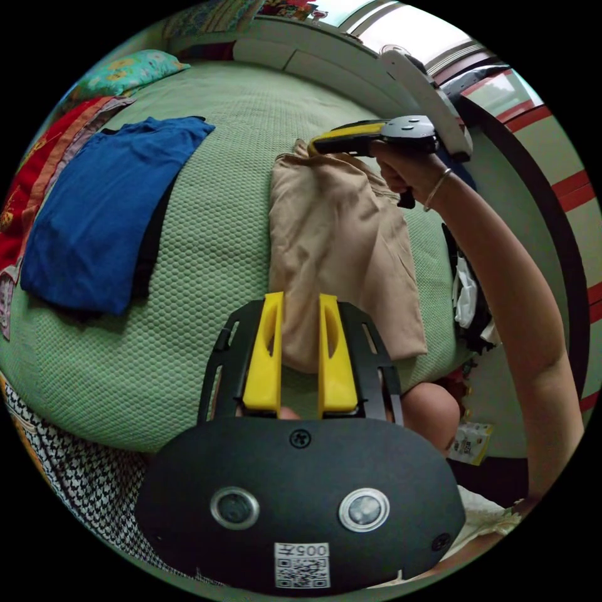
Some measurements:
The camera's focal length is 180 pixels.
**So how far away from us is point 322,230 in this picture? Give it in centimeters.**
roughly 24.6 centimeters

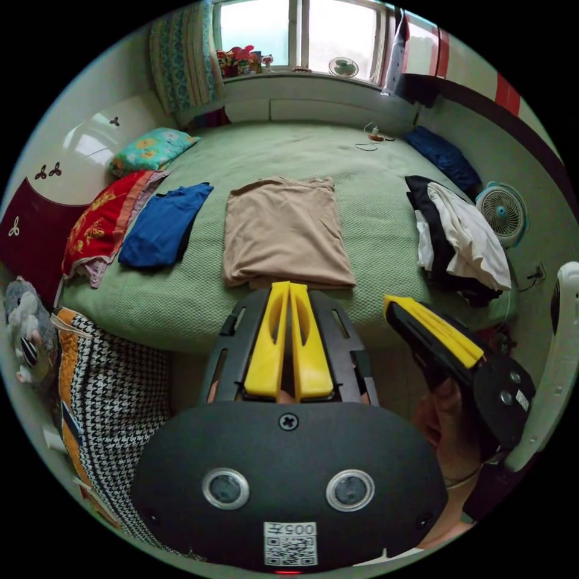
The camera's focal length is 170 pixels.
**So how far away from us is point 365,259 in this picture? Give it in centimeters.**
roughly 43.7 centimeters

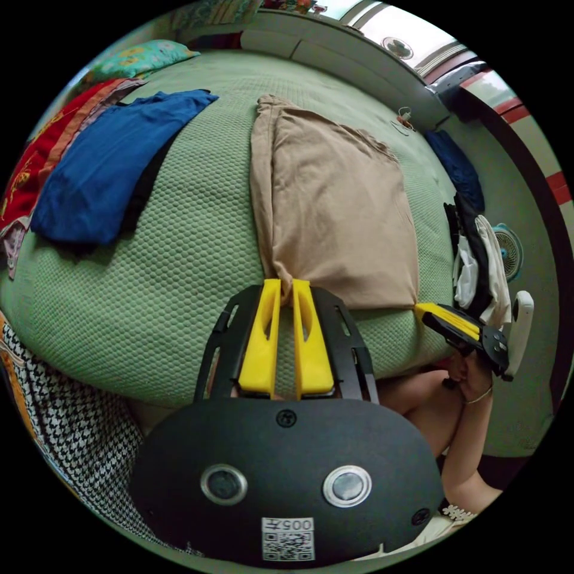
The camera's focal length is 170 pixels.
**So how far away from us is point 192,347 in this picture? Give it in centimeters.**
roughly 17.1 centimeters

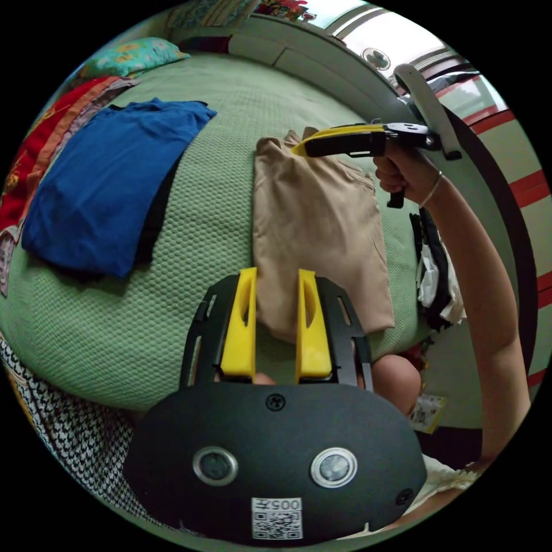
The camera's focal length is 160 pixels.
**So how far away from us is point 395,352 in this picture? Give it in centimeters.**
roughly 39.2 centimeters

